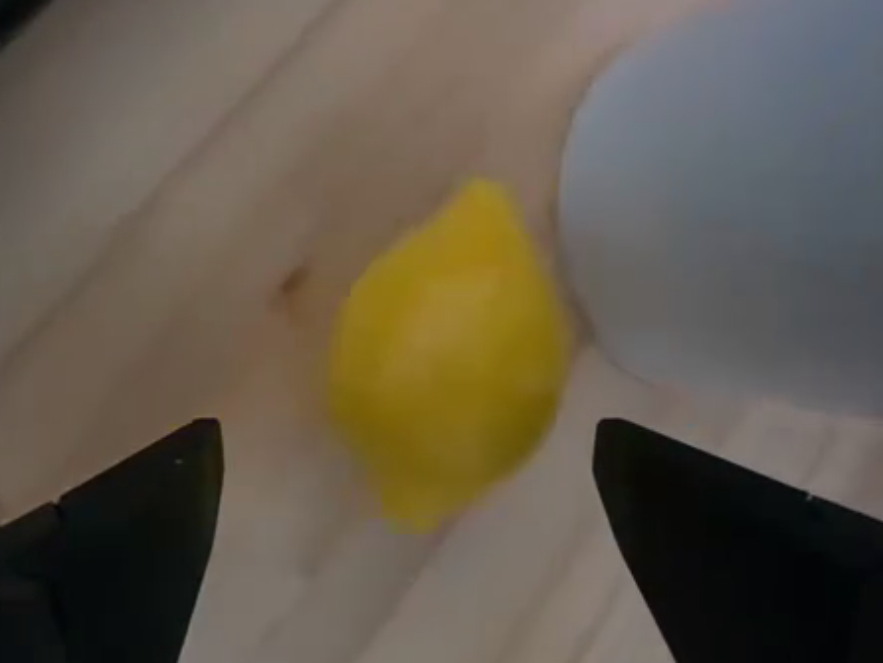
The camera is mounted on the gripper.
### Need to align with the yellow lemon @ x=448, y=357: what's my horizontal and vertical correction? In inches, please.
0.3 in right and 0.5 in up should do it.

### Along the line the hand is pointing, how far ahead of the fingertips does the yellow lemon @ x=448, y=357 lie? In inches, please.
The yellow lemon @ x=448, y=357 is 0.5 in ahead.

